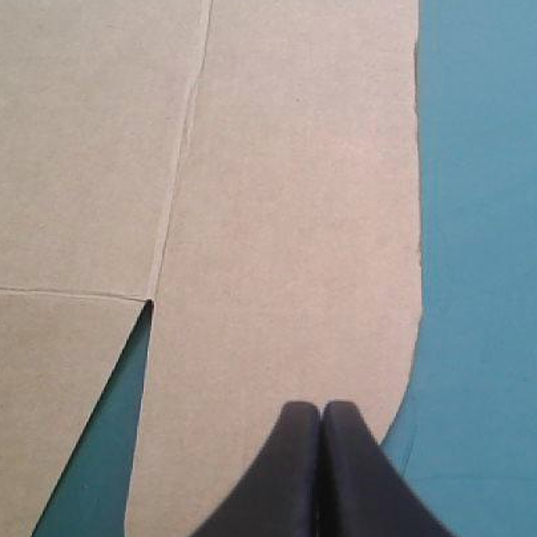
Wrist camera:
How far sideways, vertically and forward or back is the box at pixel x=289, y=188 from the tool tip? Left 0.4 inches, up 0.6 inches and forward 5.9 inches.
